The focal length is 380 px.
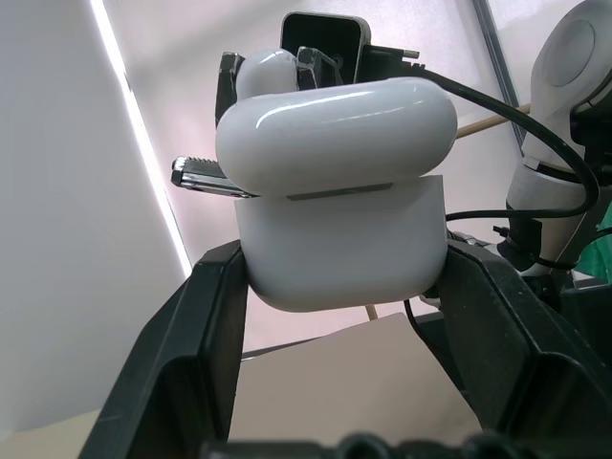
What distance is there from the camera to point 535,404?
6.3 centimetres

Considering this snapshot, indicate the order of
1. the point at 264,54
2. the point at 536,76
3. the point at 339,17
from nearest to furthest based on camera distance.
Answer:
the point at 264,54
the point at 339,17
the point at 536,76

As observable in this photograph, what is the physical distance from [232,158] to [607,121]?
25.9 centimetres

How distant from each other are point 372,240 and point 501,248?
29.0 cm

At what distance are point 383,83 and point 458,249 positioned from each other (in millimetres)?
40

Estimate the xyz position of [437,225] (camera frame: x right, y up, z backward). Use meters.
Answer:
(0.030, 0.002, -0.085)

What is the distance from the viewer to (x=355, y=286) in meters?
0.087

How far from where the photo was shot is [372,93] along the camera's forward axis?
71 mm

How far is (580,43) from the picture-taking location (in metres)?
0.228

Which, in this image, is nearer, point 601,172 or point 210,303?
point 210,303

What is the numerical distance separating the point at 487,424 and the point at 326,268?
0.144 feet

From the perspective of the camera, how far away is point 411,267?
0.086 meters

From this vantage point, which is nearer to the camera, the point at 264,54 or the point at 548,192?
the point at 264,54

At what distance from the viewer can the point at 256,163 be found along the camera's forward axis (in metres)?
0.073

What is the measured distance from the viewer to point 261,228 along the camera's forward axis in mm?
85

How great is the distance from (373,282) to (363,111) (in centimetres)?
3.8

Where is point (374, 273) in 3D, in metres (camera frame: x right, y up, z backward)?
(0.016, -0.009, -0.086)

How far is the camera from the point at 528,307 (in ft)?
0.212

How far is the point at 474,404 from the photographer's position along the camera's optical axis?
7.5 centimetres

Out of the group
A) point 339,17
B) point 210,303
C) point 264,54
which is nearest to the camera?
point 210,303

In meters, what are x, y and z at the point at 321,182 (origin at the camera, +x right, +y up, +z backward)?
(0.003, 0.010, -0.077)

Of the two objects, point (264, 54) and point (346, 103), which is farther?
point (264, 54)

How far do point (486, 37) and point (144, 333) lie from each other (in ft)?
4.426
